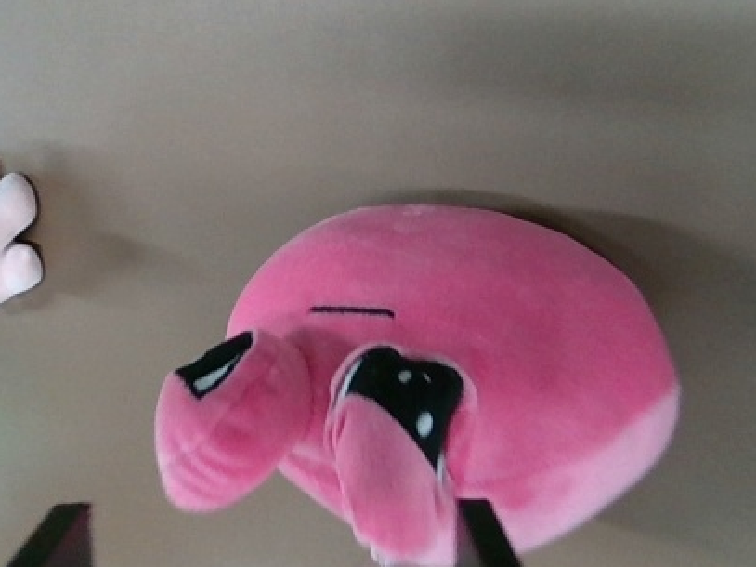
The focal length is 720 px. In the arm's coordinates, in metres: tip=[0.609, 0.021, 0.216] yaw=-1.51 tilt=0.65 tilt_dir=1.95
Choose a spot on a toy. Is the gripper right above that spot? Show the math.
Toy: pixel (465, 387)
Spot straight below the gripper: (382, 427)
Gap right in the picture ≈ 0.011 m
Gap up in the picture ≈ 0.002 m
Picture right, in the arm's axes = (cos(yaw), sin(yaw)) = (cos(-1.51), sin(-1.51)) = (0.061, -0.998)
Picture up, in the arm's axes = (-sin(yaw), cos(yaw)) = (0.998, 0.061)
Move = gap right × picture right + gap up × picture up = 0.011 × (0.061, -0.998) + 0.002 × (0.998, 0.061) = (0.003, -0.011) m
Goal = tip + move = (0.609, 0.021) + (0.003, -0.011) = (0.612, 0.010) m
Length of the move = √(0.003² + (-0.011)²) = 0.011 m
Lined up (within 0.02 m)? 0.011 < 0.02, so yes
